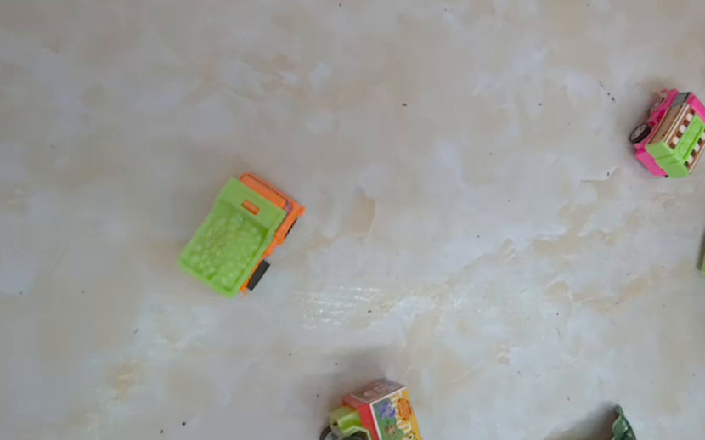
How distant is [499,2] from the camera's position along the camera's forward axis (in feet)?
0.99

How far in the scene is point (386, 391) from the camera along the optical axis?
0.24m

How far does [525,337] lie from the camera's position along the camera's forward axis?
0.924 ft

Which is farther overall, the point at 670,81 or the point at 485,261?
the point at 670,81

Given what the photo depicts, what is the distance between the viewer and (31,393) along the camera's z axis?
0.25 metres

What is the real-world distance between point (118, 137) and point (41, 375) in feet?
0.30

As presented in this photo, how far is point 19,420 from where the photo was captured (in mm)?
246

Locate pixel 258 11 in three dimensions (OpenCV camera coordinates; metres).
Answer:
(-0.041, -0.092, 0.280)

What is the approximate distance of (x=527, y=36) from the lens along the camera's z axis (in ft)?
0.99

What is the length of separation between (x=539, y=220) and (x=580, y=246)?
0.091 ft

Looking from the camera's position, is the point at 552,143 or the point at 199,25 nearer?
the point at 199,25

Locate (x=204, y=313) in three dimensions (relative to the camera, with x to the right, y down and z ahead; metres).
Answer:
(-0.059, 0.037, 0.261)

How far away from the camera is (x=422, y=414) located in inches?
10.60

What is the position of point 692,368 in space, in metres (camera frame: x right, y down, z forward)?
(0.193, 0.079, 0.295)

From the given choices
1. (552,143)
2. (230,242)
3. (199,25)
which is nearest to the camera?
(230,242)

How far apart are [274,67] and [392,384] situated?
0.15m

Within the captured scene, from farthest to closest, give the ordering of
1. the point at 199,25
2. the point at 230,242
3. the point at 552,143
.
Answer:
the point at 552,143
the point at 199,25
the point at 230,242

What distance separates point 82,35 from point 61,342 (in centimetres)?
11.8

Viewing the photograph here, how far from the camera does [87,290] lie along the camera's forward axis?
0.26 meters

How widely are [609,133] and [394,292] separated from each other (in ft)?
0.49

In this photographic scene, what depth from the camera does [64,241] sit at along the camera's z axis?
256mm

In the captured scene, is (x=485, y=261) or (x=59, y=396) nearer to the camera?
(x=59, y=396)

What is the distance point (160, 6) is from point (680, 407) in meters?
0.33
